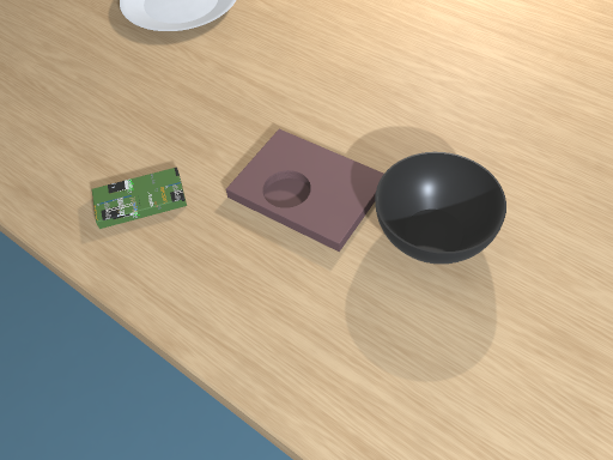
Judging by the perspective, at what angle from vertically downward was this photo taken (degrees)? 36
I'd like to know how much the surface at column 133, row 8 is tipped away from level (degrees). 21
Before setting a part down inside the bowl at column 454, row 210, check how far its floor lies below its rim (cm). 4.7
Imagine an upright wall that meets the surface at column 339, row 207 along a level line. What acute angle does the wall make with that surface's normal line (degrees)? 0
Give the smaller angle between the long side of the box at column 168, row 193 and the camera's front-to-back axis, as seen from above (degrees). 77
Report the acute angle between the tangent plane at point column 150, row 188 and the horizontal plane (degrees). 0
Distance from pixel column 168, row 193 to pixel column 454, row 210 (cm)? 26.6
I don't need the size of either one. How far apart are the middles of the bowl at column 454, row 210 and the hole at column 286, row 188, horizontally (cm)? 14.0
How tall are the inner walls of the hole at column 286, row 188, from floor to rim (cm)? 1.2
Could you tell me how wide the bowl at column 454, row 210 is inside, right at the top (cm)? 10.5
